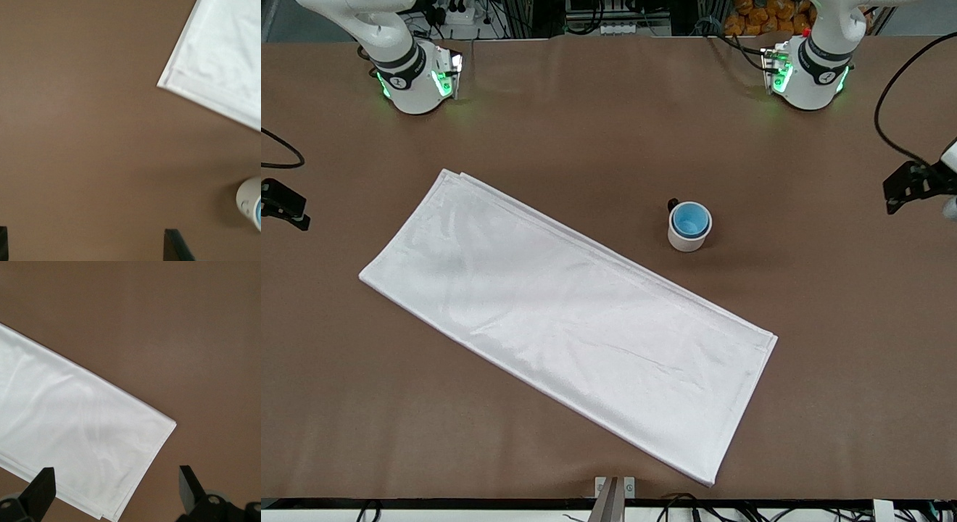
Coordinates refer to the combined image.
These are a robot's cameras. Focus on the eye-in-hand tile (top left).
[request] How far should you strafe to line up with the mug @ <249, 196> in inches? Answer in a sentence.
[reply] The lateral shift required before the jaws line up with the mug @ <249, 196> is 11 inches to the right.
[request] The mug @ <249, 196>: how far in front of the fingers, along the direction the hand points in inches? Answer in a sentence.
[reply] In the gripper's forward direction, the gap from the tips to the mug @ <249, 196> measures 13 inches.
